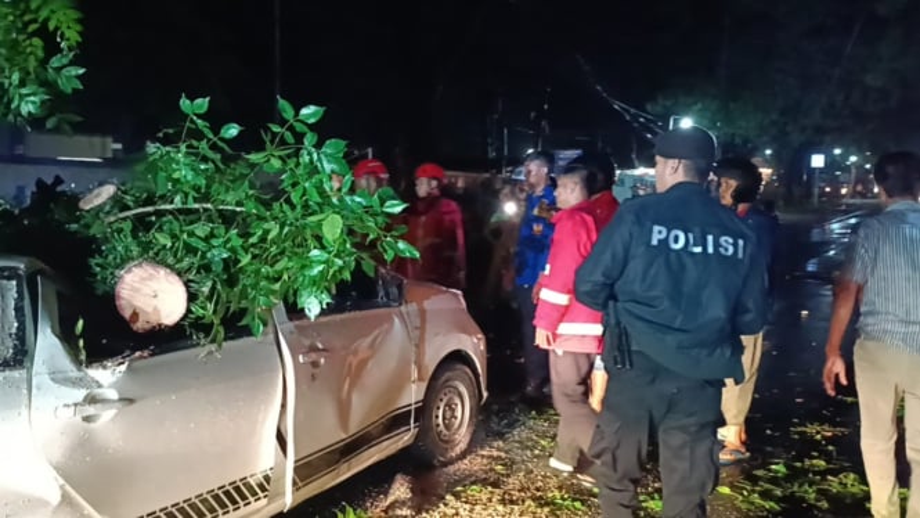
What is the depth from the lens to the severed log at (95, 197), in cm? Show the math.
Opposite edges: (78, 205), (117, 186)
Actual span parallel to the image plane ≈ 17.2 cm
Apparent span = sqrt((117 - 78)^2 + (205 - 186)^2) = 43 px
Focal length ≈ 970 px
Distance from the camera = focal length * actual span / apparent span = 970 * 17.2 / 43 = 388.0 cm
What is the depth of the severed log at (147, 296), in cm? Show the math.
Opposite edges: (114, 296), (188, 296)
Actual span parallel to the image plane ≈ 26.8 cm
Apparent span = 188 - 114 = 74 px
Distance from the camera = focal length * actual span / apparent span = 970 * 26.8 / 74 = 351.3 cm
